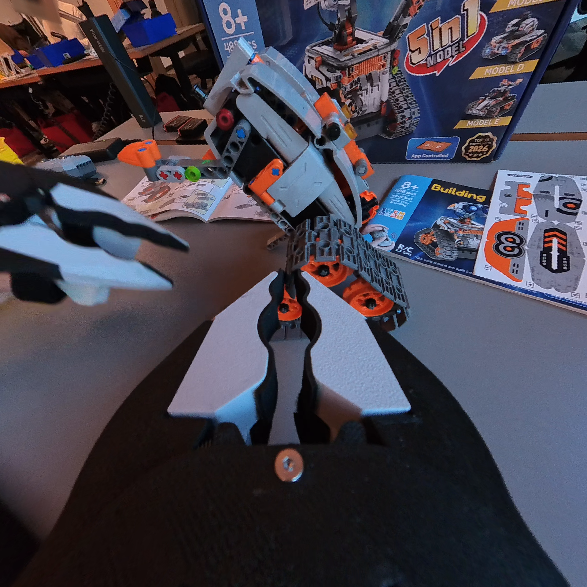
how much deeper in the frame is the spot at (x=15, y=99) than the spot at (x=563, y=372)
229.1 centimeters

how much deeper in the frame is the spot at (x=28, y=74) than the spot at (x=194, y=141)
166.3 centimeters

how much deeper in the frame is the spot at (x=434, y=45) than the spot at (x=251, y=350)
13.9 centimeters

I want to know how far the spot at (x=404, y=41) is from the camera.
22.5 centimeters

